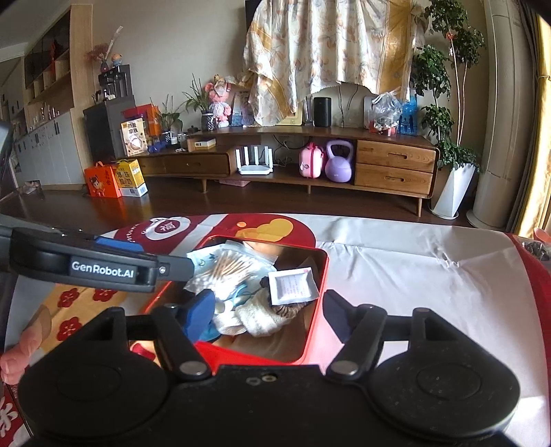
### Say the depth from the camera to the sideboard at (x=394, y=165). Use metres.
1.349 metres or so.

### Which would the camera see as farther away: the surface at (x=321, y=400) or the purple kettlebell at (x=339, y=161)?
I think the purple kettlebell at (x=339, y=161).

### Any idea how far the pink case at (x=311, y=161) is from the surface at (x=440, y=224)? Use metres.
My estimate is 0.938 metres.

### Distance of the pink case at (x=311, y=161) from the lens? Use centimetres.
154.5 centimetres from the camera.

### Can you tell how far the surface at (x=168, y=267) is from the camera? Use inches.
Somewhere near 6.2 inches.

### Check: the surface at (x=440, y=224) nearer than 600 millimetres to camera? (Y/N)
N

